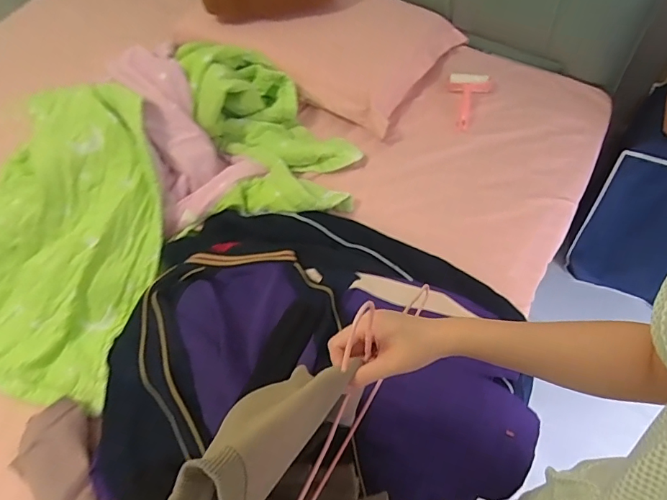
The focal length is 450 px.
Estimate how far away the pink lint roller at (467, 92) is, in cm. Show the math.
Endpoints: (463, 72), (463, 129)
Actual size ≈ 14.2 cm
Apparent size = 129 - 72 = 57 px
Distance = focal length * actual size / apparent size = 450 * 14.2 / 57 = 112.1 cm
